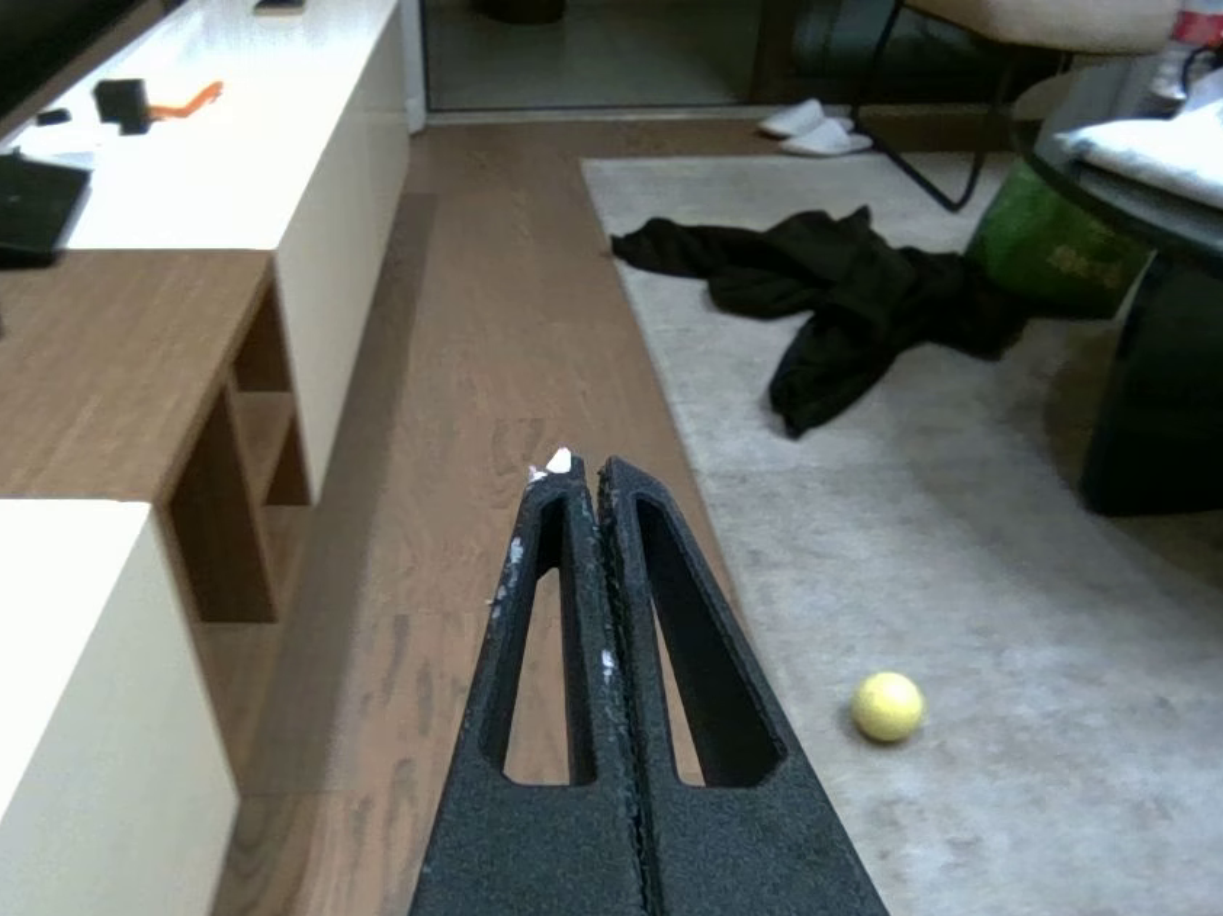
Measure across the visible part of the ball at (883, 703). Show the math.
Real size ≈ 6.4 cm
Edge pixels: (862, 682), (913, 732)
Size in the image = sqrt((913 - 862)^2 + (732 - 682)^2) = 71 px
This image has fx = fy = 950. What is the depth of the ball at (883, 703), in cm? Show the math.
Depth = focal length * real size / size in the image = 950 * 6.4 / 71 = 85.6 cm
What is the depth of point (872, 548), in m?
1.15
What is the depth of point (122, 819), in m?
0.53
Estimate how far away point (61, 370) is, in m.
0.68
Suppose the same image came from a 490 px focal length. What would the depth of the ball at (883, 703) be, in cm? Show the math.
Depth = focal length * real size / size in the image = 490 * 6.4 / 71 = 44.2 cm
